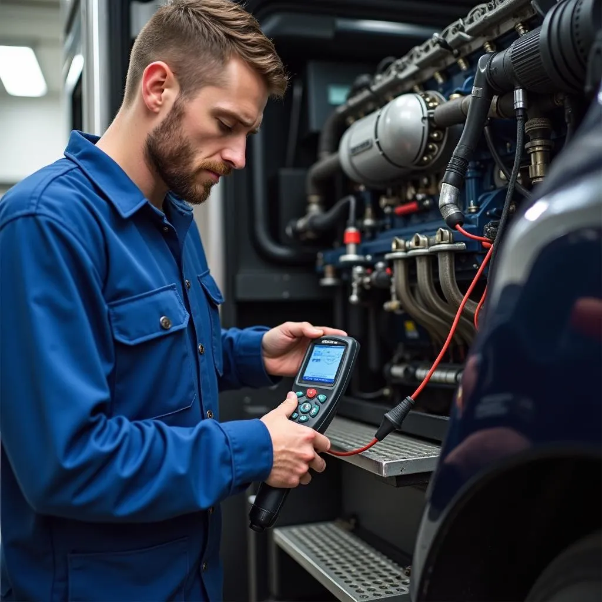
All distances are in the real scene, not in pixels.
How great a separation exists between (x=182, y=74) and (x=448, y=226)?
0.54 m

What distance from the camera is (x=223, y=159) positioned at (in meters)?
1.08

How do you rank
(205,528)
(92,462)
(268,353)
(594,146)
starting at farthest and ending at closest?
1. (268,353)
2. (205,528)
3. (92,462)
4. (594,146)

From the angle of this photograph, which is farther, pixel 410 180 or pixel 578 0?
pixel 410 180

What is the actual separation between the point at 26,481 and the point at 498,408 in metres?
0.57

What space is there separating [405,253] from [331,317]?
717 mm

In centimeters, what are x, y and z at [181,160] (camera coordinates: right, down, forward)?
(-19, -22, 104)

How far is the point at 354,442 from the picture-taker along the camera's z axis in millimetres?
1321

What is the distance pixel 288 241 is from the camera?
2031 mm

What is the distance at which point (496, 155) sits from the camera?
123 cm

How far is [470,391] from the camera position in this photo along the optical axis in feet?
2.30

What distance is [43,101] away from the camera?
3.19 meters

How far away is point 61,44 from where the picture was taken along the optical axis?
9.91ft

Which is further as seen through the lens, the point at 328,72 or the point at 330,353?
the point at 328,72

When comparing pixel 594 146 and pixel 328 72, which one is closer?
pixel 594 146

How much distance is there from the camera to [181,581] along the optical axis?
0.99 meters

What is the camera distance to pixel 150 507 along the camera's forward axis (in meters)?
0.84

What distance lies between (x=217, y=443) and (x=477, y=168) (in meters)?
0.83

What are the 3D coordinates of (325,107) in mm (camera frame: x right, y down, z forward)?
(77, -596, 2033)

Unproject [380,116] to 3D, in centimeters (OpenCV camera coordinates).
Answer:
(19, -43, 154)

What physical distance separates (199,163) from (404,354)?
860 millimetres

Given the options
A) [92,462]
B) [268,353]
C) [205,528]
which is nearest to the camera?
[92,462]

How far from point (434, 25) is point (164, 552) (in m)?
1.70
